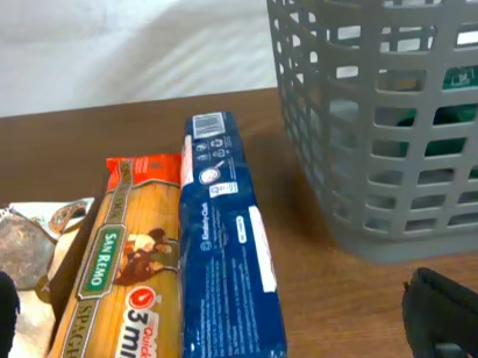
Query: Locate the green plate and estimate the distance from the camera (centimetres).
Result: green plate not found
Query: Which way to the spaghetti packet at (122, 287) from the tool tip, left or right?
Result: left
